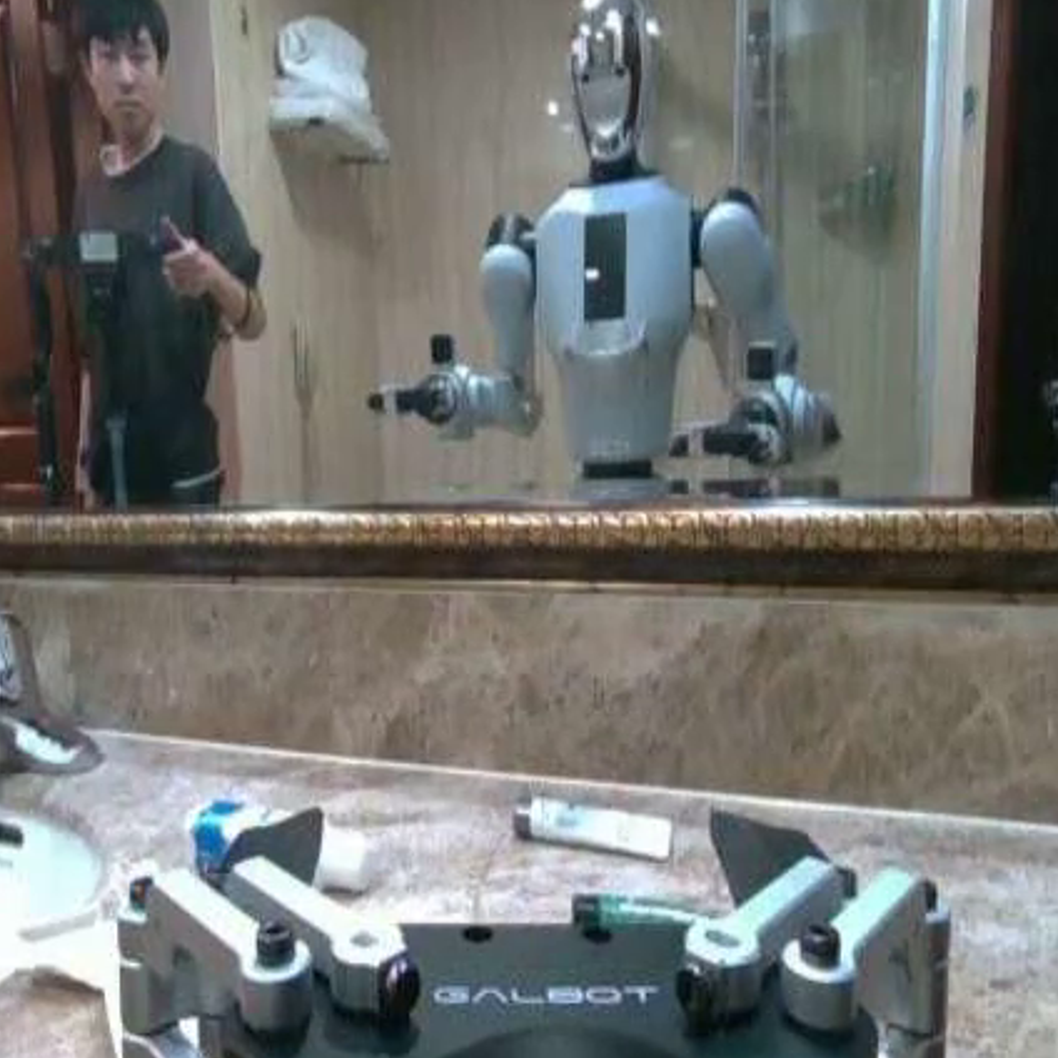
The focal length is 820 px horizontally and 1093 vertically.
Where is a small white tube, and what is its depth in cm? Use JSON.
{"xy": [555, 822], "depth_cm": 60.1}
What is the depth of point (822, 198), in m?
2.42
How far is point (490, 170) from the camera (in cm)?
268.3
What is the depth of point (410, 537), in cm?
70.7
